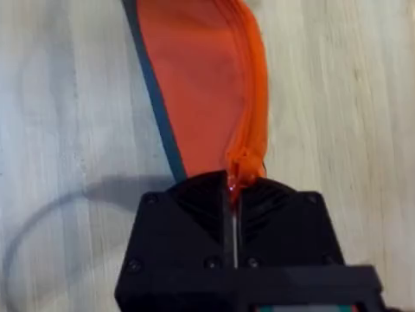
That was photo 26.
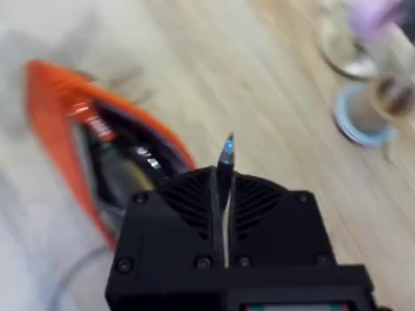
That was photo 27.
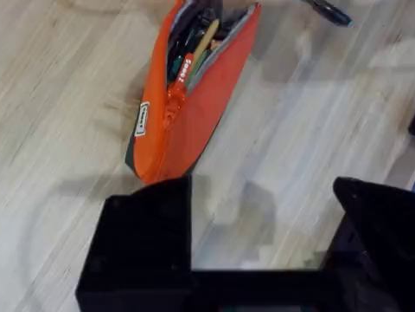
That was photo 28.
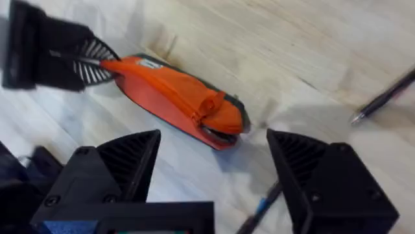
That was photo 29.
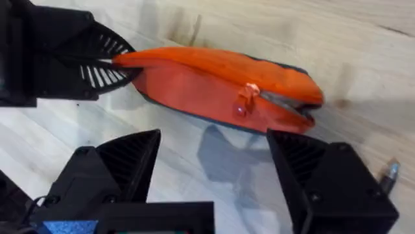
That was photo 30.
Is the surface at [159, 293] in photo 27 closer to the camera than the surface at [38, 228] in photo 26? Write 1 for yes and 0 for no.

1

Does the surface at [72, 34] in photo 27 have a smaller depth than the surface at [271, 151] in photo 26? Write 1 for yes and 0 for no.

0

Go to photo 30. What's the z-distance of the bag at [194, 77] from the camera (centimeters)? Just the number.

22.6

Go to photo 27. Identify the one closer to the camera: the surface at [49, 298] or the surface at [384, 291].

surface at [49, 298]

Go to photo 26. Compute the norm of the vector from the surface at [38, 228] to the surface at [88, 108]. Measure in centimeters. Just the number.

11.3

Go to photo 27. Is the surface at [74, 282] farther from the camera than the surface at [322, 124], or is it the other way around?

surface at [322, 124]

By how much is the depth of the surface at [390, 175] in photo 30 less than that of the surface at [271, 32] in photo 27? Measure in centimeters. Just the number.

18.4

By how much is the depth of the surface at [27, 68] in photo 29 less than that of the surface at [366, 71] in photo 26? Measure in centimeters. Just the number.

5.7

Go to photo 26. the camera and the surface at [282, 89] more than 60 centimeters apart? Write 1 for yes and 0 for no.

0

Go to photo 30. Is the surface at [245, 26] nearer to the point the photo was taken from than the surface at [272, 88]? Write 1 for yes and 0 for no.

0

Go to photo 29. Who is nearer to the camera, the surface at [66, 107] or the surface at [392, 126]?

surface at [392, 126]

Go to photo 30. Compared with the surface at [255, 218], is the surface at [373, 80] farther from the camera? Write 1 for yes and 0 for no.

0

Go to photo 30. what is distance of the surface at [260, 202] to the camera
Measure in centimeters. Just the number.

28.2

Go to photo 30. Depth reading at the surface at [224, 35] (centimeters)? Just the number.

30.3

